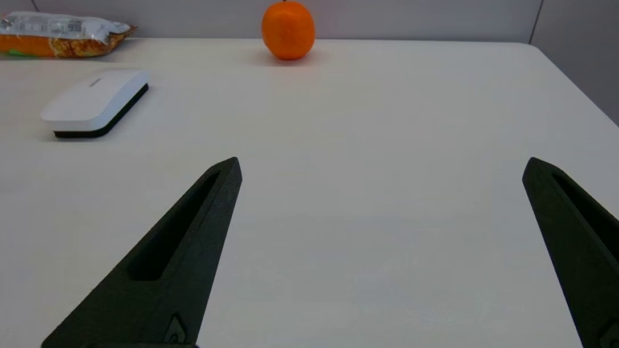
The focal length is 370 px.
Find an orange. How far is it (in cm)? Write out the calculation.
Location: (289, 28)
Endpoints: (288, 1), (288, 59)
Size in pixels = 59 − 1 = 58 px
True size ≈ 8.2 cm
Depth = focal length × true size / size in pixels = 370 × 8.2 / 58 = 52.3 cm
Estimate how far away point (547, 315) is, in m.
0.24
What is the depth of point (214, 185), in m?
0.11
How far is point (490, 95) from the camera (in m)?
0.47
